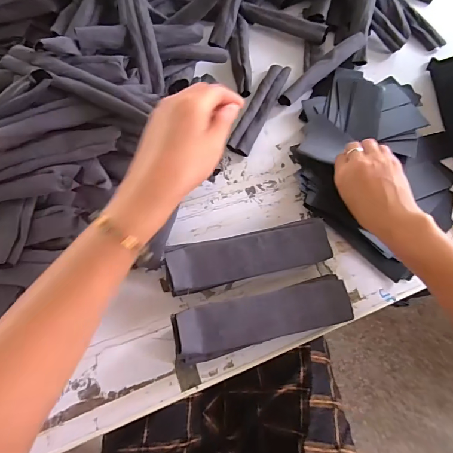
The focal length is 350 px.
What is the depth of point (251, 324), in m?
0.36
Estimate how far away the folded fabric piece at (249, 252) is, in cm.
40.7
